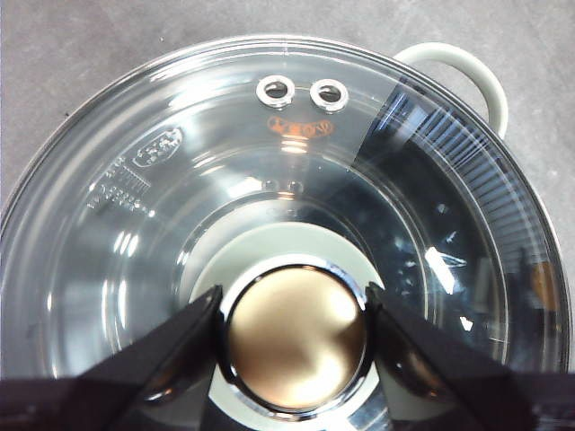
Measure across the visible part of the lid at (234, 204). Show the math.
Real size: about 20.3 cm
Opposite edges: (8, 208), (536, 201)
Apparent size = sqrt((536 - 8)^2 + (208 - 201)^2) = 528 px
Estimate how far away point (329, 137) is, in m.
0.19
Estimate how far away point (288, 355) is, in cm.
10.7
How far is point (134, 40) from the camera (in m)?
0.33
